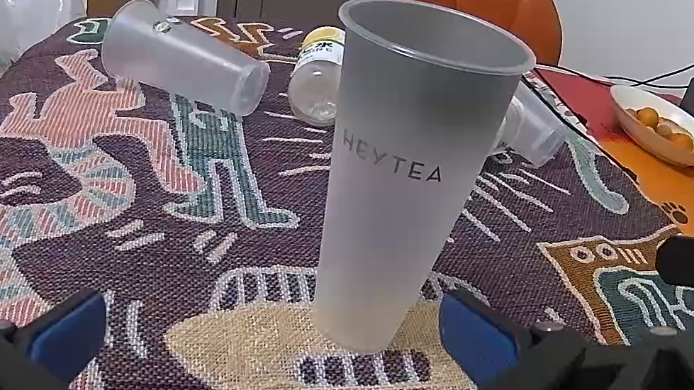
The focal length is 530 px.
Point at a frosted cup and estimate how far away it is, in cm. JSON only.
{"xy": [431, 78], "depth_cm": 18.1}
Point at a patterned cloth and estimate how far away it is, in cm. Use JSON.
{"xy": [76, 180], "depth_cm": 38.0}
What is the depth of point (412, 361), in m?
0.29
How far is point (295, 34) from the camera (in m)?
0.69
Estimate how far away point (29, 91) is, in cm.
48.1
